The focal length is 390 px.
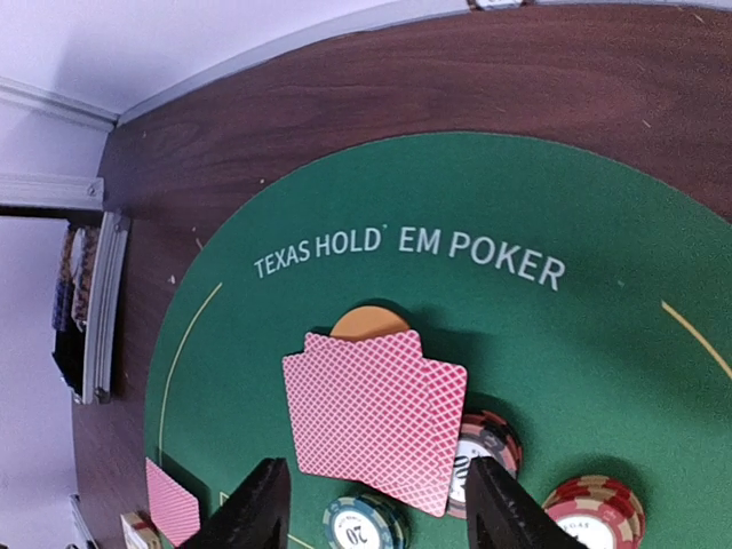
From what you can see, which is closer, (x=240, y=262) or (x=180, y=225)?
(x=240, y=262)

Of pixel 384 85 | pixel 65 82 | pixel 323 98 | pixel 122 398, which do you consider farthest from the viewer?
pixel 65 82

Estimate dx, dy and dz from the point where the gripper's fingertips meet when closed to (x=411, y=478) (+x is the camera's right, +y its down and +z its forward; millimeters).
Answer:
(14, 29, 49)

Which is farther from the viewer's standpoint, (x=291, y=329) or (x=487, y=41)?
(x=291, y=329)

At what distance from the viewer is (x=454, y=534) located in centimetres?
13.5

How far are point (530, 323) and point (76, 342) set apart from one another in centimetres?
55.2

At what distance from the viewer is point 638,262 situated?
11.2 cm

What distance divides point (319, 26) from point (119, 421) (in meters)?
0.43

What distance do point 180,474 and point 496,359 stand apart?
0.875 ft

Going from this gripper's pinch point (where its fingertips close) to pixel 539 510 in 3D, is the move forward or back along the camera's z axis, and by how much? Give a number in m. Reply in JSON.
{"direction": "back", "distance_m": 0.029}

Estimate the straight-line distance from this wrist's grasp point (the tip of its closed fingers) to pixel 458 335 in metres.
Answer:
0.07

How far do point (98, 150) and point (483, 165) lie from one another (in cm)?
64.2

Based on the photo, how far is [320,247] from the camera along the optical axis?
0.19 metres

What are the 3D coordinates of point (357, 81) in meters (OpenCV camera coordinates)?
(-0.008, -0.105, 0.198)

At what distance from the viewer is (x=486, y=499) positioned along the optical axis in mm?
80

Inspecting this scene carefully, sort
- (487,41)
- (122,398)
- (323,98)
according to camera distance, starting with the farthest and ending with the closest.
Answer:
(122,398)
(323,98)
(487,41)

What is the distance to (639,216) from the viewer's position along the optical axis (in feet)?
0.37

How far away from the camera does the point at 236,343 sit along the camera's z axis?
22.5cm

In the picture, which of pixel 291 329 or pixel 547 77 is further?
pixel 291 329

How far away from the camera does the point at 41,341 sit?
48.1 cm

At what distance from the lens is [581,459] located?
0.374 ft

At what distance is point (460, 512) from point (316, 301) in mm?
118

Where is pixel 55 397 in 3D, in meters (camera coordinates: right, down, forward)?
(-0.557, 0.221, 0.501)

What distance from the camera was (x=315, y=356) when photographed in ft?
0.60

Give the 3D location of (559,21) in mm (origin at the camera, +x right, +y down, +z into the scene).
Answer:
(85, -113, 136)

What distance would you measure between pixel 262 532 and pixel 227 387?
0.548ft

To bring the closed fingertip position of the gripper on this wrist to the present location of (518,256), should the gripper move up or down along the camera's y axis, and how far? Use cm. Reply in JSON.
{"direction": "up", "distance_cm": 6.0}
